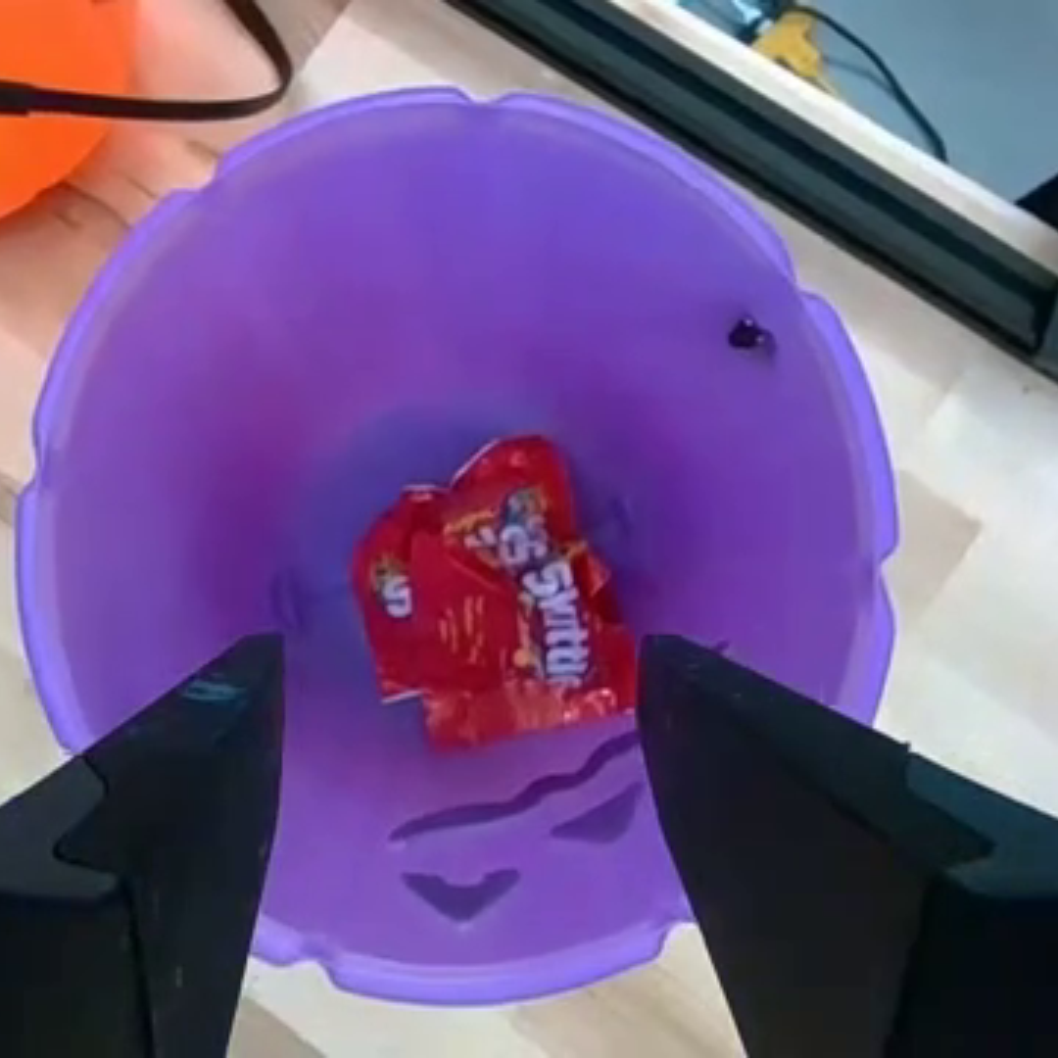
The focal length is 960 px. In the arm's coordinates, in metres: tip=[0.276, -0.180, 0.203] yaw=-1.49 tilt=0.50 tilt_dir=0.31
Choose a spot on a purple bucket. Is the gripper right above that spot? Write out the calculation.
Purple bucket: pixel (454, 274)
Spot straight below the gripper: (505, 658)
Error right in the image ≈ -0.012 m
Error up in the image ≈ 0.102 m
Image right, in the arm's axes = (cos(yaw), sin(yaw)) = (cos(-1.49), sin(-1.49)) = (0.081, -0.997)
Image up, in the arm's axes = (-sin(yaw), cos(yaw)) = (0.997, 0.081)
Move = error right × image right + error up × image up = -0.012 × (0.081, -0.997) + 0.102 × (0.997, 0.081) = (0.101, 0.020) m
New position = tip + move = (0.276, -0.180) + (0.101, 0.020) = (0.377, -0.160) m
Length of the move = √(0.101² + 0.020²) = 0.103 m
Lined up (within 0.02 m)? 0.103 ≥ 0.02, so no
